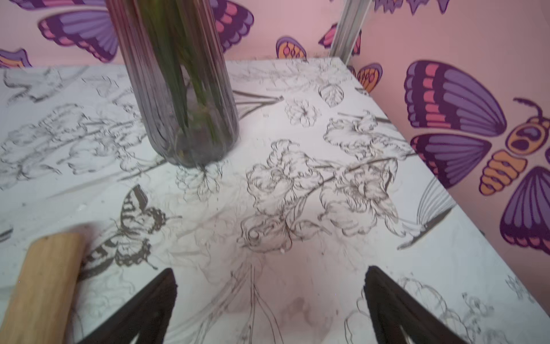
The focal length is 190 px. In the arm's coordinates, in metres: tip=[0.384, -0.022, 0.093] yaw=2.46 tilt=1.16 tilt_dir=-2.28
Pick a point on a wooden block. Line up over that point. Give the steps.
Wooden block: at (52, 261)
Going straight down, the gripper lands at: (264, 305)
Offset right in the image ≈ -0.164 m
Offset up in the image ≈ 0.021 m
Image right, in the arm's axes = (cos(yaw), sin(yaw)) = (cos(2.46), sin(2.46)) = (-0.777, 0.630)
Image up, in the arm's axes = (-sin(yaw), cos(yaw)) = (-0.630, -0.777)
Move = offset right × image right + offset up × image up = -0.164 × (-0.777, 0.630) + 0.021 × (-0.630, -0.777) = (0.114, -0.120) m
Goal = tip + move = (0.384, -0.022) + (0.114, -0.120) = (0.498, -0.142) m
Distance to move = √(0.114² + (-0.120)²) = 0.166 m
Lined up to begin with (within 0.02 m)? 0.166 ≥ 0.02, so no
